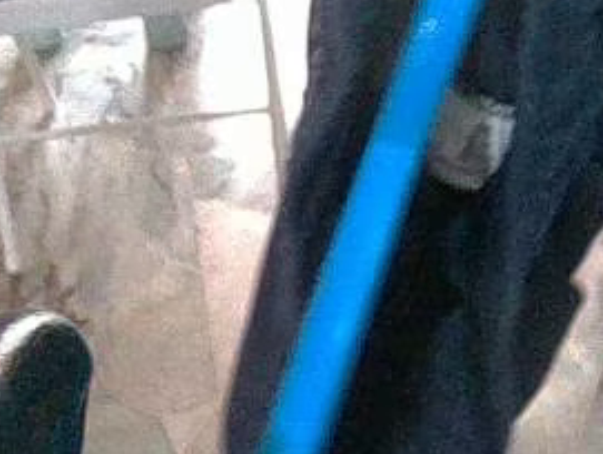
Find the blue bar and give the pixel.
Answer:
(352, 294)

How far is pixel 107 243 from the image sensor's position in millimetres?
1300

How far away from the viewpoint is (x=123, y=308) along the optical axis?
120.0 cm

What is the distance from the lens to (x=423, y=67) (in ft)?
0.35

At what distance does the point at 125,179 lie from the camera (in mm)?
1411

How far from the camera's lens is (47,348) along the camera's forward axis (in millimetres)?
89

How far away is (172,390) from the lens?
3.572 ft

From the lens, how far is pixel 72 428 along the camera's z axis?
0.10 m
